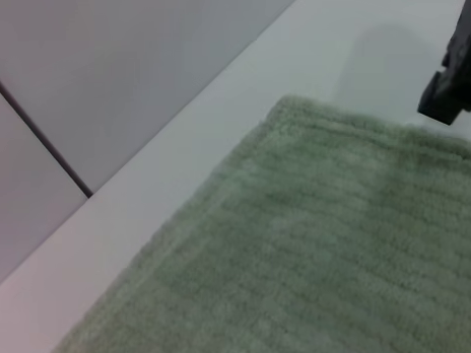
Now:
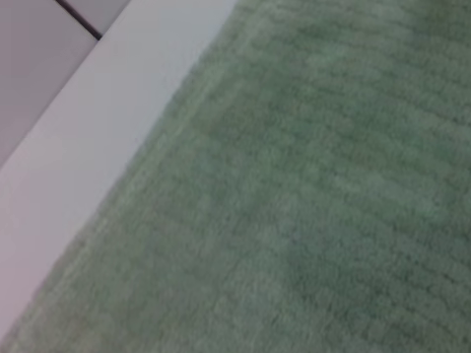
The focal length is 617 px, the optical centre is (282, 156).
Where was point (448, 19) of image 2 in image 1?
[399, 194]
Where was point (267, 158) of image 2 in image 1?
[221, 312]
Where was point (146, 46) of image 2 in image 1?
[126, 202]
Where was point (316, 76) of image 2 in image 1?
[277, 237]
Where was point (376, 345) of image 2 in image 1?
out of view
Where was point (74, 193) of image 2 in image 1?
[29, 339]
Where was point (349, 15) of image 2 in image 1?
[313, 185]
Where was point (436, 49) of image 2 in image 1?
[388, 219]
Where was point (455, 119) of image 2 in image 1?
[402, 284]
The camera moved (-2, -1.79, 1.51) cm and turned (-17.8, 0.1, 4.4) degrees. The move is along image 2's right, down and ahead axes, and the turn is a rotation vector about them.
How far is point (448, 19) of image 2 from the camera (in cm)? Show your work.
Match in image 1: (399, 194)
Lens distortion: small
With the camera's turn undone = (399, 194) rotated by (17.8, -0.1, -4.4) degrees = (397, -10)
Disparity in x = 397 - 448 = -51 px
Pixels from centre = 397 - 282 = 115 px
Depth = (focal length * move right - pixels from centre * move ahead) / disparity = (617 * (-2) - 115 * 1.51) / (-51) = (-1234 - 173.65) / (-51) = -1407.65 / (-51) = 27.6 cm
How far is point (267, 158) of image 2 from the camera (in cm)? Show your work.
Match in image 1: (221, 312)
Lens distortion: small
With the camera's turn undone = (221, 312) rotated by (17.8, -0.1, -4.4) degrees = (226, 121)
Disparity in x = 226 - 267 = -41 px
Pixels from centre = 226 - 282 = -56 px
Depth = (focal length * move right - pixels from centre * move ahead) / disparity = (617 * (-2) - (-56) * 1.51) / (-41) = (-1234 - (-84.56)) / (-41) = -1149.44 / (-41) = 28.0 cm
